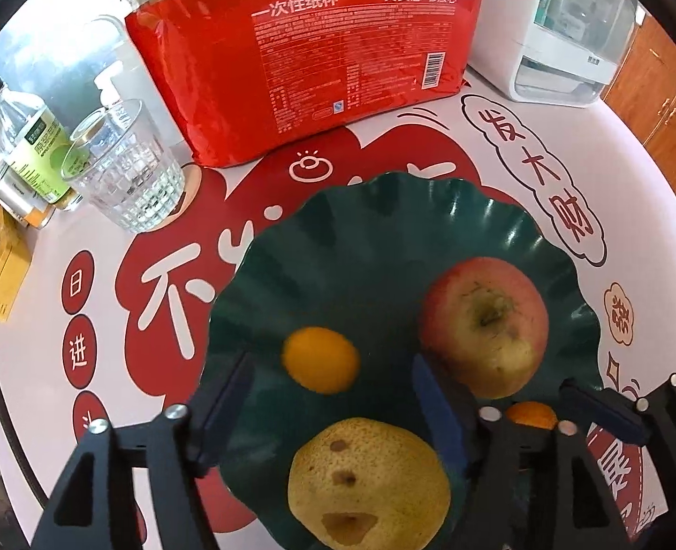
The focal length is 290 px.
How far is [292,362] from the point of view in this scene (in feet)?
0.428

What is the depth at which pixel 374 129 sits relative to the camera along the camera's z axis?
0.748 ft

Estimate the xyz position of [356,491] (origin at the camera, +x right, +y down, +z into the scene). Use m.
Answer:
(0.007, 0.075, 0.079)

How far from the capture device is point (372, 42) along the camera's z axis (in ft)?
0.509

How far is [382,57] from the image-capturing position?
6.71 inches

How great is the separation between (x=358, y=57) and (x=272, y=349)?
0.202 metres

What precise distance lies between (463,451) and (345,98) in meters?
0.229

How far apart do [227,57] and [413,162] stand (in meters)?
0.156

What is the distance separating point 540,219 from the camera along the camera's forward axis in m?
0.190

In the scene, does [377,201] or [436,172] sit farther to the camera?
[436,172]

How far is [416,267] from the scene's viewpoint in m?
0.163

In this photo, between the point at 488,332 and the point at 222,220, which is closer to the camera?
the point at 488,332

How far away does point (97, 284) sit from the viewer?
0.181 metres

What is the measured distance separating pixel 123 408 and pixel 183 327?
8.0 centimetres

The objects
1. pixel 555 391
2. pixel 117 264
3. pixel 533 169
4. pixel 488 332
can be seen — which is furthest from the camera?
pixel 533 169

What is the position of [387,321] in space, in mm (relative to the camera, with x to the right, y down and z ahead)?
(27, 26, 155)

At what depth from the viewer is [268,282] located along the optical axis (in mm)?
152

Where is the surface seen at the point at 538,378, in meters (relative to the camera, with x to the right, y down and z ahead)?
(0.123, 0.062, 0.136)

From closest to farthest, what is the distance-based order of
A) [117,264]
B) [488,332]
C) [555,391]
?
[488,332] → [555,391] → [117,264]

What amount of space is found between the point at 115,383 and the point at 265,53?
243 mm

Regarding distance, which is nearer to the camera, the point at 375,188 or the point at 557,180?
the point at 375,188

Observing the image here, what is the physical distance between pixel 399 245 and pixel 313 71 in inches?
5.20

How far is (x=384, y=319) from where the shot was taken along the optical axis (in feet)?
0.509
